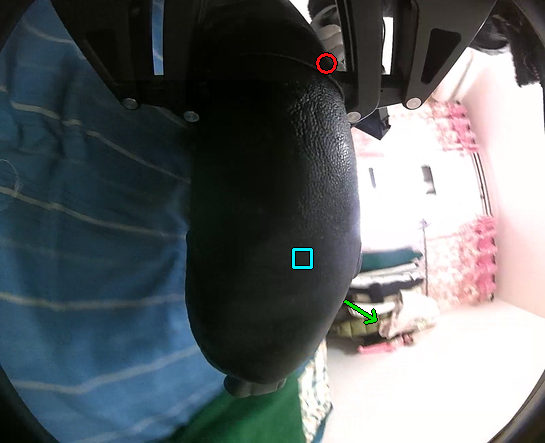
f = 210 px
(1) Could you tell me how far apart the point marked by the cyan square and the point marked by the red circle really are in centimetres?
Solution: 7.4cm
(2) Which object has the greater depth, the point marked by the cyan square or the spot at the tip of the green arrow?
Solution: the spot at the tip of the green arrow
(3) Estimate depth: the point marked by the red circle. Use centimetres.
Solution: 6.5cm
